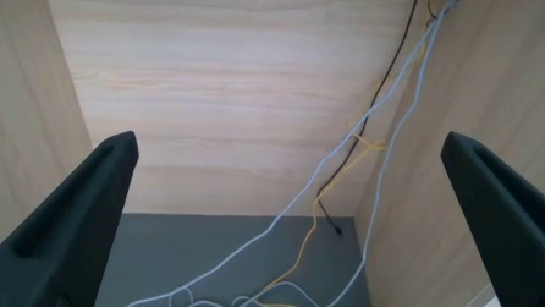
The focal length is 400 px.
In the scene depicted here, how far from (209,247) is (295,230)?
0.809ft

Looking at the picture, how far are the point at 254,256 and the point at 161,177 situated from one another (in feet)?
1.073

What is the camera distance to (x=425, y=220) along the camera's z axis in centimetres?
82.3

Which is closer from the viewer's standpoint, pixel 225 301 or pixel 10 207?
pixel 10 207

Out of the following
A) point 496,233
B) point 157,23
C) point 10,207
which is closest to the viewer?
point 496,233

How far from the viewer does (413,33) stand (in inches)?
32.06

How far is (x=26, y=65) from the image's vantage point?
69.0 cm

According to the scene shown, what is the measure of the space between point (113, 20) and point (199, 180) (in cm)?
46.6

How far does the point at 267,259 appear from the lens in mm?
1122

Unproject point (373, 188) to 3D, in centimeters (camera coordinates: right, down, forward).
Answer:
(26.5, 9.6, 108.6)

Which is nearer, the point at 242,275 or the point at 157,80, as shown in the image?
the point at 157,80

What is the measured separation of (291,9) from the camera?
2.579 feet

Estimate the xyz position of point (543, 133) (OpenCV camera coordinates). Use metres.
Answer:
(0.348, -0.024, 0.541)

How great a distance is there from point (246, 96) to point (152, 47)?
8.67 inches

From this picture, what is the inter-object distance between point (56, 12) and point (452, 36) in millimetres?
721

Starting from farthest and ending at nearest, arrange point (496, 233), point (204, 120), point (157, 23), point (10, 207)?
point (204, 120) → point (157, 23) → point (10, 207) → point (496, 233)

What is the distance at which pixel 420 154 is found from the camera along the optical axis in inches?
33.34

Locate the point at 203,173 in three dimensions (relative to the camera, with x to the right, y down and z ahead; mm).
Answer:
(-178, 55, 1080)

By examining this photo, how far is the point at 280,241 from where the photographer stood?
3.813 feet

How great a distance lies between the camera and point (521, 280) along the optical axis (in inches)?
3.74

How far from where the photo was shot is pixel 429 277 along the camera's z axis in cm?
80.7

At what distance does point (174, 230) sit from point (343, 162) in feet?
1.659
